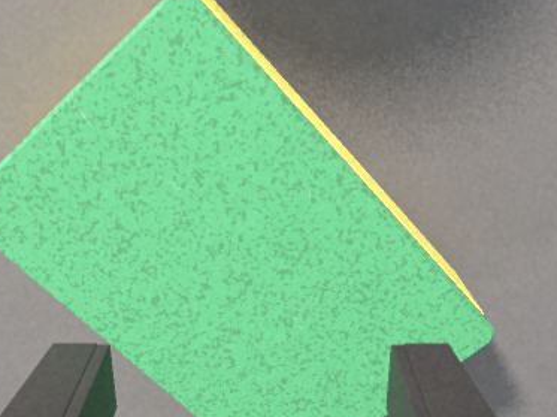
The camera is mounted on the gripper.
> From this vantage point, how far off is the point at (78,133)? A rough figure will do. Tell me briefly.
The point at (78,133) sits about 132mm away.
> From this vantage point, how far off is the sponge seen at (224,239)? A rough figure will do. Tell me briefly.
The sponge seen at (224,239) sits about 143mm away.
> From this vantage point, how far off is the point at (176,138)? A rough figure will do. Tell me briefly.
The point at (176,138) sits about 133mm away.
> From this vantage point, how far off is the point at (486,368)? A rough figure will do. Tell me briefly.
The point at (486,368) sits about 199mm away.
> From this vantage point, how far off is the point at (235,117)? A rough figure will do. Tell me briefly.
The point at (235,117) sits about 132mm away.
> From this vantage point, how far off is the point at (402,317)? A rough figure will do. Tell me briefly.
The point at (402,317) sits about 152mm away.
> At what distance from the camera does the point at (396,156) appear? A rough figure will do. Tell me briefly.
That's 171mm.
